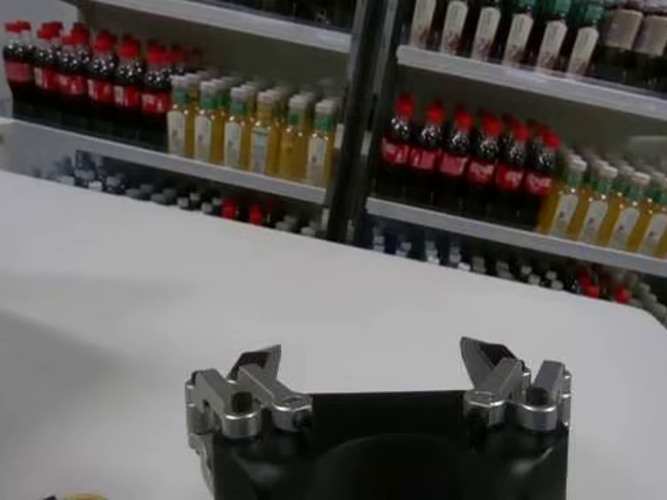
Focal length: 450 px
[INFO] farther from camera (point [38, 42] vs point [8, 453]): Point [38, 42].
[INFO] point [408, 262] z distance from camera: 0.624 meters.
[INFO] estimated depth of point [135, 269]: 0.492 meters.
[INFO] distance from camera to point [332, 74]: 1.327 meters.
